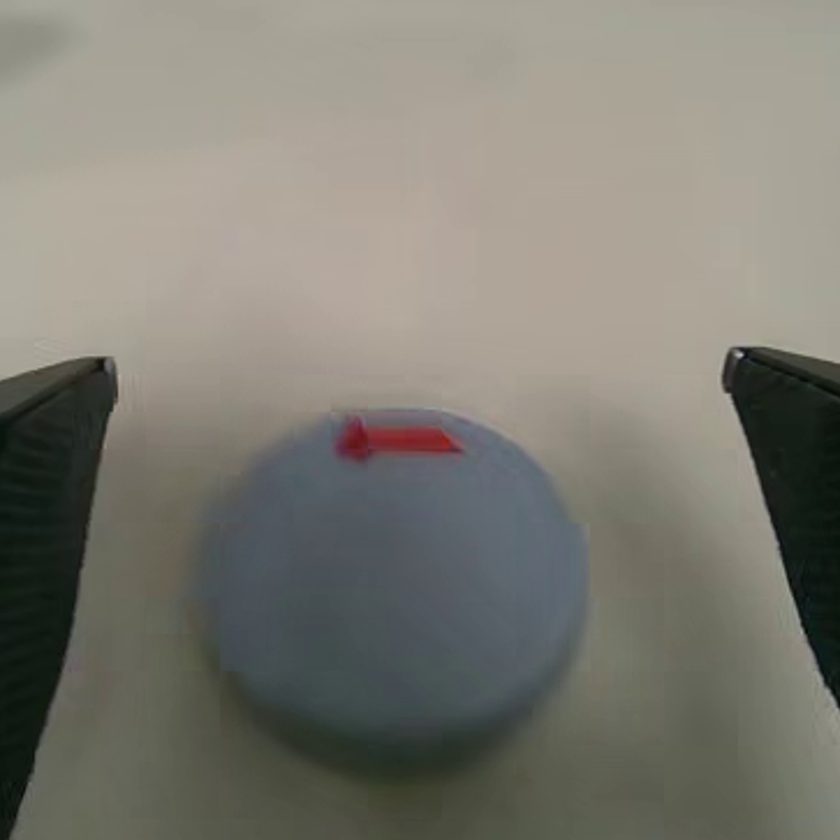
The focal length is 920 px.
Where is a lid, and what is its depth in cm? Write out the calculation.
Position in the image: (396, 584)
Edges: (260, 452), (527, 719)
Size in pixels = √((527 − 260)² + (719 − 452)²) = 378 px
True size ≈ 4.7 cm
Depth = focal length × true size ÷ size in pixels = 920 × 4.7 ÷ 378 = 11.4 cm
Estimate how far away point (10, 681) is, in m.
0.07
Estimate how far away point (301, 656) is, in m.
0.10
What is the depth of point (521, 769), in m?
0.10
